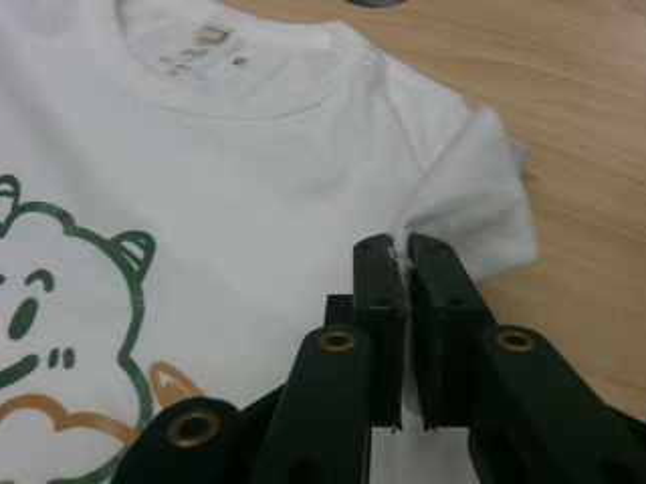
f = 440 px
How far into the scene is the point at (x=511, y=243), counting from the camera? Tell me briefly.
The distance between the lens and the point at (x=511, y=243) is 5.4 inches.

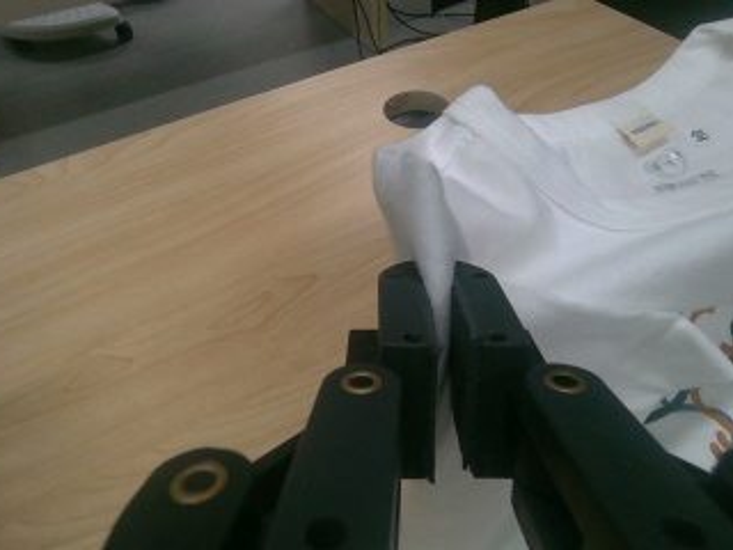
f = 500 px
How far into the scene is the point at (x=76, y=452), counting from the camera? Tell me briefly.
The distance between the lens and the point at (x=76, y=452) is 8.4 inches.

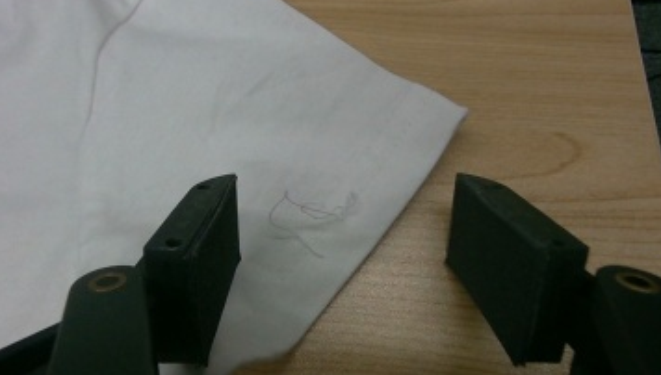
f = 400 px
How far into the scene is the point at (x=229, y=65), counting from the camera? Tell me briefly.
The distance between the lens and the point at (x=229, y=65) is 5.4 inches.

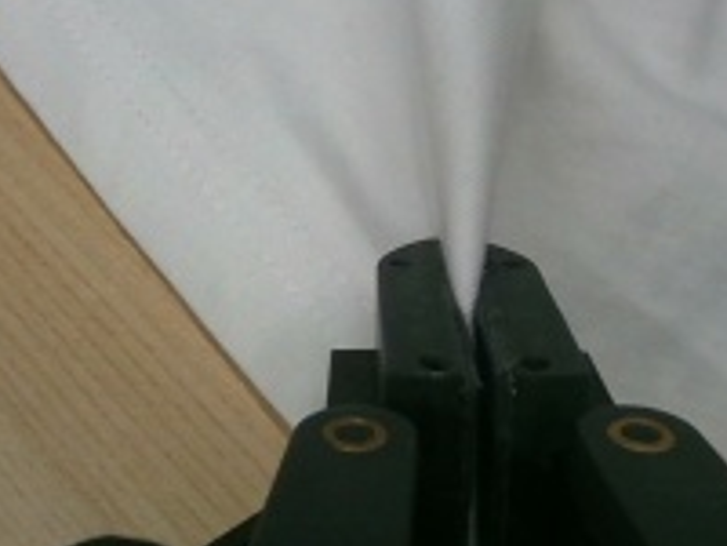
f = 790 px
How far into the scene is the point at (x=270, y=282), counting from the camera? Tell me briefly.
The distance between the lens and the point at (x=270, y=282) is 4.8 inches.

